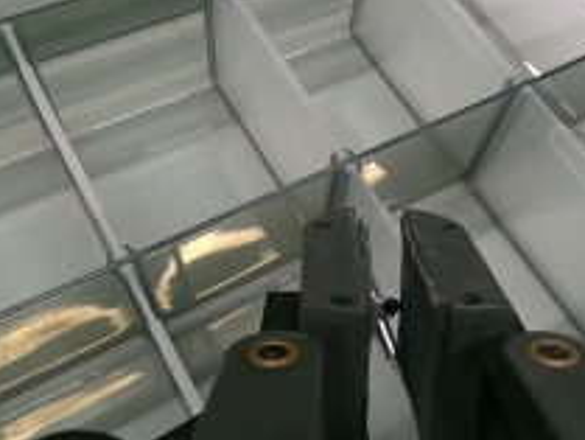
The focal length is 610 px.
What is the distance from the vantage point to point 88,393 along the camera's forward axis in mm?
138

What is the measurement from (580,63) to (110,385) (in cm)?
13.4

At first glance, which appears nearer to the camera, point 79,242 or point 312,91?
point 79,242

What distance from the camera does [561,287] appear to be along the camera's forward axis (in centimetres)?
15.2

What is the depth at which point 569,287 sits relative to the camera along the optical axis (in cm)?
14.9

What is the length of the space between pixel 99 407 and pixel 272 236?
0.180 ft

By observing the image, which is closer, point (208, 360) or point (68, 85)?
point (208, 360)

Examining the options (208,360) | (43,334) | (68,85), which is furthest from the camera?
(68,85)

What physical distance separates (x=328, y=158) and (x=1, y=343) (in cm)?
7.2

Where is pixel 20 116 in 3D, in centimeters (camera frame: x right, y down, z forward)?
(-7.2, -2.7, 17.0)

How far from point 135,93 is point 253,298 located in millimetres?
71

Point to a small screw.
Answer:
(387, 329)

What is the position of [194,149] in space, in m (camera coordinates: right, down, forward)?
(-0.027, -0.019, 0.172)

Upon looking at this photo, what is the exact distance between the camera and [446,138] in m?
0.14

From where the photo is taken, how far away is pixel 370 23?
18.5 centimetres

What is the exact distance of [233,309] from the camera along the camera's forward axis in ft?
0.49

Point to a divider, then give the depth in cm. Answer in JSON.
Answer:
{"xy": [244, 71], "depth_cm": 15.7}

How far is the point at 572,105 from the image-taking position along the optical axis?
6.47 inches

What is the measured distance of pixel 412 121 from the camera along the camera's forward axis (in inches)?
7.18
